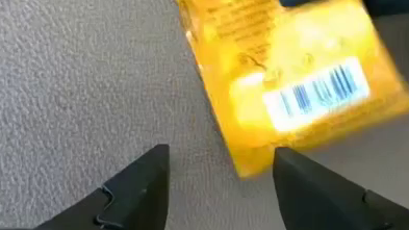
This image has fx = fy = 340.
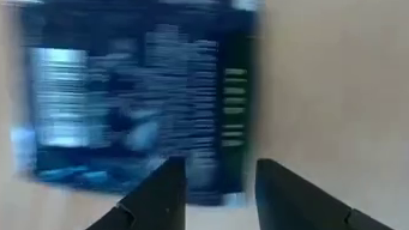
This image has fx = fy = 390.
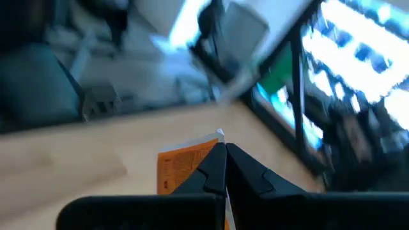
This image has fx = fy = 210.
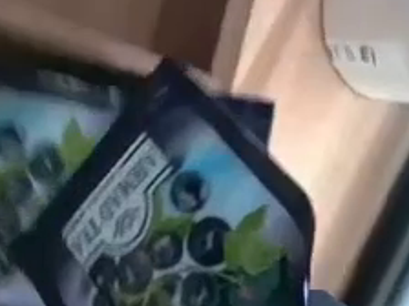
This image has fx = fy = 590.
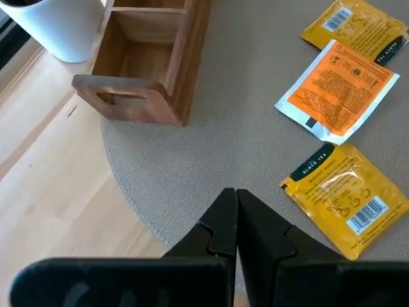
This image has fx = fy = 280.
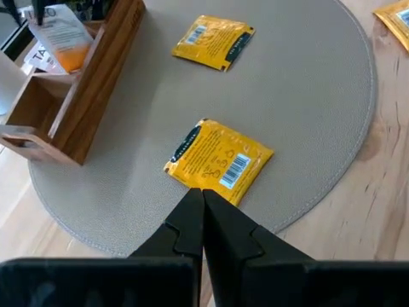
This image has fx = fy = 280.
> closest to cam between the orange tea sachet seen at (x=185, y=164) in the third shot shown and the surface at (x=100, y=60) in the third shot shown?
The orange tea sachet seen at (x=185, y=164) in the third shot shown.
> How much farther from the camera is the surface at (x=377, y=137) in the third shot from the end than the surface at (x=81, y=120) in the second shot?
13.0 cm.
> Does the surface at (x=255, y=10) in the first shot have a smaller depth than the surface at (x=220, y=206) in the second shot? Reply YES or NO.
YES.
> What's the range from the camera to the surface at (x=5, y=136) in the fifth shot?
28.9 cm.
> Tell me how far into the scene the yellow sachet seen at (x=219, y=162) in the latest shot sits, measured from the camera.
24.6 cm.
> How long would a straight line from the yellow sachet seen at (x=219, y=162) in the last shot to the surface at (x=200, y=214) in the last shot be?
16.5 cm.
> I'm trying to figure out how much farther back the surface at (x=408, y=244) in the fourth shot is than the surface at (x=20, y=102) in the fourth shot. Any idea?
10.9 cm.
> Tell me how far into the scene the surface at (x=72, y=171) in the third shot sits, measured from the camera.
23.6 cm.
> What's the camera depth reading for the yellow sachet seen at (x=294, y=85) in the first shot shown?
10.8 cm.
